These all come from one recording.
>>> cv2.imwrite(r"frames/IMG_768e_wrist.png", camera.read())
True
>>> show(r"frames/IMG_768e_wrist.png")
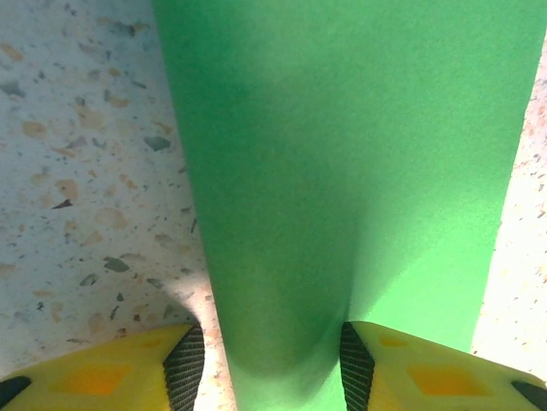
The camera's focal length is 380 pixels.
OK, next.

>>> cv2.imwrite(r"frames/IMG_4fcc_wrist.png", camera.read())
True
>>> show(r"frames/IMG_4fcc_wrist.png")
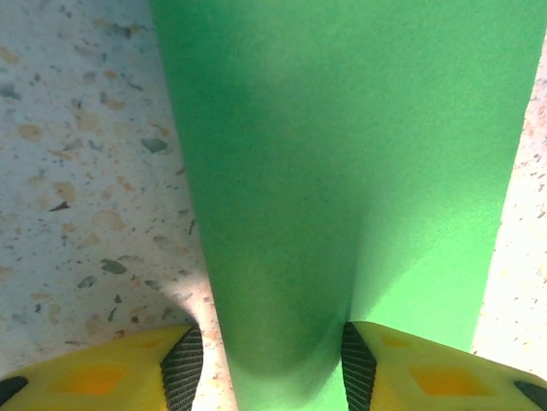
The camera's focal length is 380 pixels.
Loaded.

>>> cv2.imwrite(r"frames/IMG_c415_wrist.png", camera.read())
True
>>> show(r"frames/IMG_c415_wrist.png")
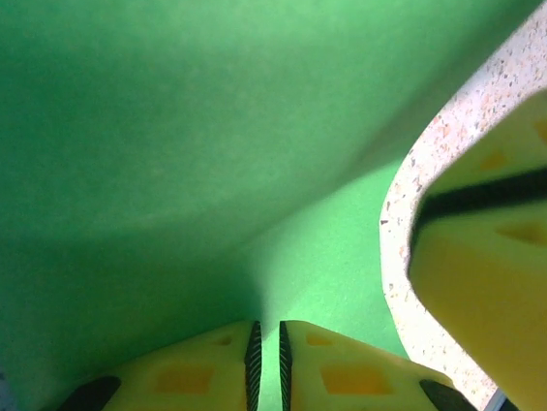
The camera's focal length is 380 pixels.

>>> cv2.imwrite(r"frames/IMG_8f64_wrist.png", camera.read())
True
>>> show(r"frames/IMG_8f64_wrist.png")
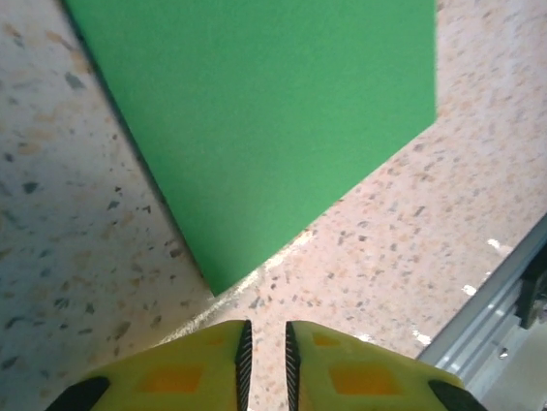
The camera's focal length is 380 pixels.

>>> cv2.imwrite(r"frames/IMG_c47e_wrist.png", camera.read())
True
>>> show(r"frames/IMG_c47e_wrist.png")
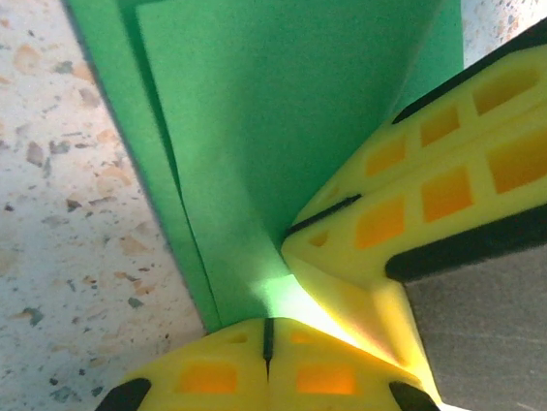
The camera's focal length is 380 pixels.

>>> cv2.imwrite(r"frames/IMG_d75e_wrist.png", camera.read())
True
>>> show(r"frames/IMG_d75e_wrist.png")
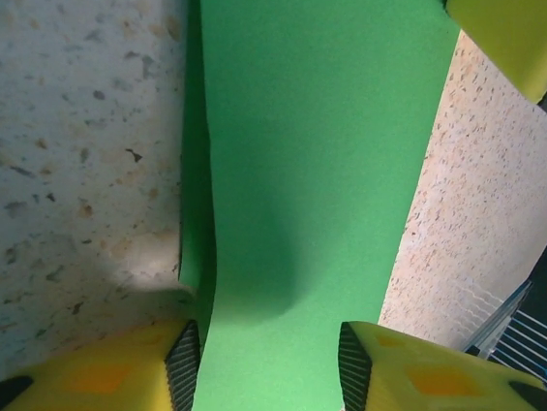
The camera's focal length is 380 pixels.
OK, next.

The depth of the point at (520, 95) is 18.5 cm.
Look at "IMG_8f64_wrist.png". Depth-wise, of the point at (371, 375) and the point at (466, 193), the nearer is the point at (371, 375).
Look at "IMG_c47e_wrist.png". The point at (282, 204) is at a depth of 8.5 cm.
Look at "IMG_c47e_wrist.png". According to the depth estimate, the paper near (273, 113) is 7.7 cm from the camera.
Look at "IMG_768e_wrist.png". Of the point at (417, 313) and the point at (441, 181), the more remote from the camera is the point at (417, 313).
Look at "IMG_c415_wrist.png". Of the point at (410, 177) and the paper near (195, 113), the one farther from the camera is the point at (410, 177).
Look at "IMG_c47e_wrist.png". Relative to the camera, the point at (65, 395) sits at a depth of 7.0 cm.
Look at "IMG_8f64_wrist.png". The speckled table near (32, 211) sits 6.3 cm from the camera.
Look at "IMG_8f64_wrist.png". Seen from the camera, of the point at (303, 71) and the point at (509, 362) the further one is the point at (509, 362).
